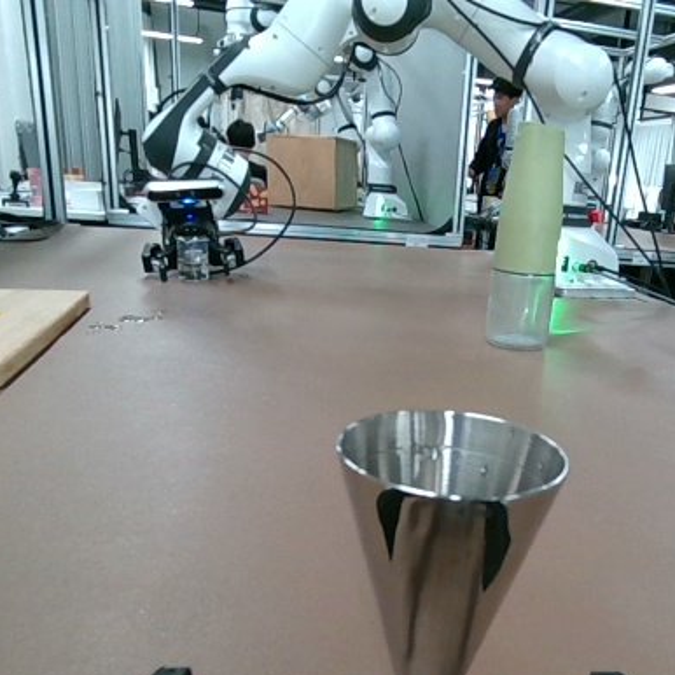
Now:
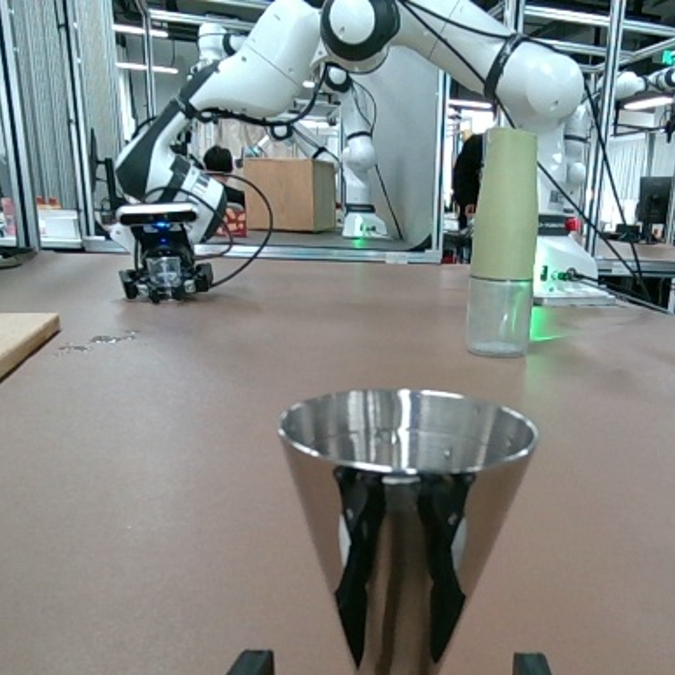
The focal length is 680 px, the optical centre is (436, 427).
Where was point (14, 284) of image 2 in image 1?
[43, 258]
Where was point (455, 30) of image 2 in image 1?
[486, 16]
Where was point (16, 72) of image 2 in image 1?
[46, 39]
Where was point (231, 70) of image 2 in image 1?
[262, 47]
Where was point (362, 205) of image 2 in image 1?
[384, 185]
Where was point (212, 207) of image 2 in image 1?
[237, 183]
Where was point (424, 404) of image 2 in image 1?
[465, 425]
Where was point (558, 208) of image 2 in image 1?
[582, 200]
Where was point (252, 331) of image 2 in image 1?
[276, 314]
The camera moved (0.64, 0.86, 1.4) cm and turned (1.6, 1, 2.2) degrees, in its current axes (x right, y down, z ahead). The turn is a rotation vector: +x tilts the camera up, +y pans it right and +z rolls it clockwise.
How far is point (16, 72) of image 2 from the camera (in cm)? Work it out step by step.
In image 1: (46, 39)
Lens distortion: small
Corrected for the turn = (46, 39) rotated by (-1.6, -1, -2.2) degrees = (22, 75)
Shift in x = 22 − 16 = 6 px, too small to triangulate
Depth by eye ≈ 154.4 cm
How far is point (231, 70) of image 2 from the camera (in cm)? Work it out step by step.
In image 1: (262, 47)
Lens distortion: small
Corrected for the turn = (262, 47) rotated by (-1.6, -1, -2.2) degrees = (238, 77)
Shift in x = 238 − 231 = 7 px, too small to triangulate
Depth by eye ≈ 109.1 cm
